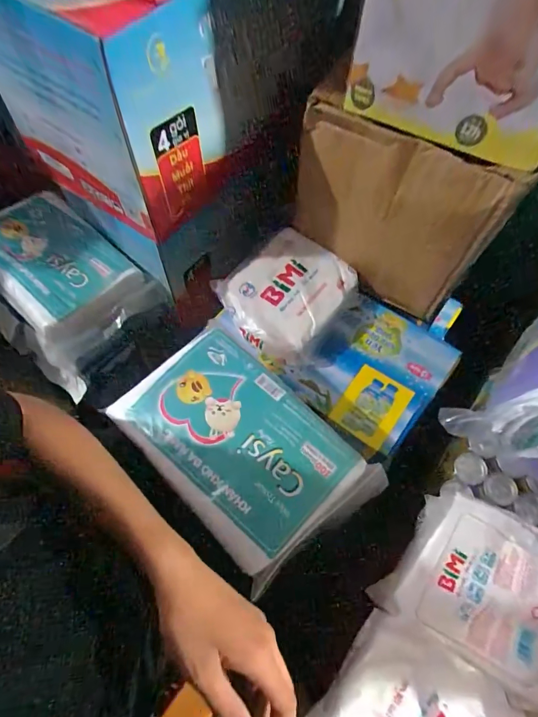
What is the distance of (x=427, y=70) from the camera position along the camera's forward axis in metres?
0.478

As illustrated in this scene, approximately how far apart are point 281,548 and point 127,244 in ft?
2.110

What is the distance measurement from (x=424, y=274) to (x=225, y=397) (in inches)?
14.55

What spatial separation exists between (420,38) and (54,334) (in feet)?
2.100

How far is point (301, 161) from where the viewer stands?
0.629m

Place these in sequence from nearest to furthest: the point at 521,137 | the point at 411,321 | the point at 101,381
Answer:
1. the point at 521,137
2. the point at 411,321
3. the point at 101,381

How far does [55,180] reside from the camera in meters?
0.731

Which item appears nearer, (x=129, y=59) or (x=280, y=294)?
(x=129, y=59)

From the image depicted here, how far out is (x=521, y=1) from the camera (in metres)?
0.409

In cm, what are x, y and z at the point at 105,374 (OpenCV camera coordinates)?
(-34.1, 4.2, 82.1)

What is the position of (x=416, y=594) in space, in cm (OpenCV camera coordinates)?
(17.2, 27.7, 42.5)

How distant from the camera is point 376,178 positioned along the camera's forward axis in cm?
58.5

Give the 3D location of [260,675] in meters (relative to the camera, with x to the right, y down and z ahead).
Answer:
(-0.007, 0.246, 0.274)

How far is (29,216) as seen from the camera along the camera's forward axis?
2.535 ft

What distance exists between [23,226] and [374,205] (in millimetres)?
637

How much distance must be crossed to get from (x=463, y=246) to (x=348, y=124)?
22.4 centimetres

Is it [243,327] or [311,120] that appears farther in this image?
[243,327]

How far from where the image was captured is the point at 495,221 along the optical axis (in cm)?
54.2

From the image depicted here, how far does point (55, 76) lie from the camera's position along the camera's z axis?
20.29 inches

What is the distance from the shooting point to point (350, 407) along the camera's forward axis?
64.6 cm

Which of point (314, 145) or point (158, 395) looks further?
point (314, 145)

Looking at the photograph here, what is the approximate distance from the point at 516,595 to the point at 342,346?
43.5 cm

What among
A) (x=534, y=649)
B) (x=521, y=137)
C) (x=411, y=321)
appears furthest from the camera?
(x=411, y=321)
